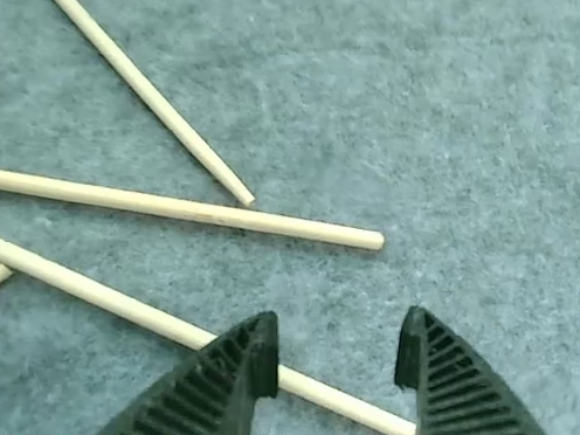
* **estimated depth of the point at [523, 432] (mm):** 84
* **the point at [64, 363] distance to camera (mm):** 144
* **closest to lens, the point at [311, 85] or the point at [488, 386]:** point at [488, 386]
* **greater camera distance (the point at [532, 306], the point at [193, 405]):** point at [532, 306]
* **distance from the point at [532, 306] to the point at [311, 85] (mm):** 102
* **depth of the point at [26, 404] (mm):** 140
